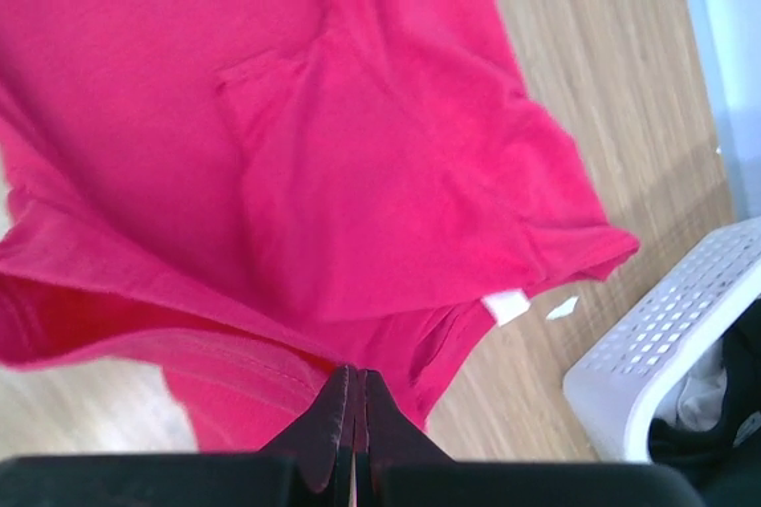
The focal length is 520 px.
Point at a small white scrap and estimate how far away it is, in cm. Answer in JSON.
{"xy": [568, 305], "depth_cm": 37.9}
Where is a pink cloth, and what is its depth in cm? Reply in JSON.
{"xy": [267, 193], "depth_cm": 27.2}
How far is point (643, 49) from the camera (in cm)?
36.5
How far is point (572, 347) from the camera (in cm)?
38.7
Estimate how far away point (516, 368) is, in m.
0.371
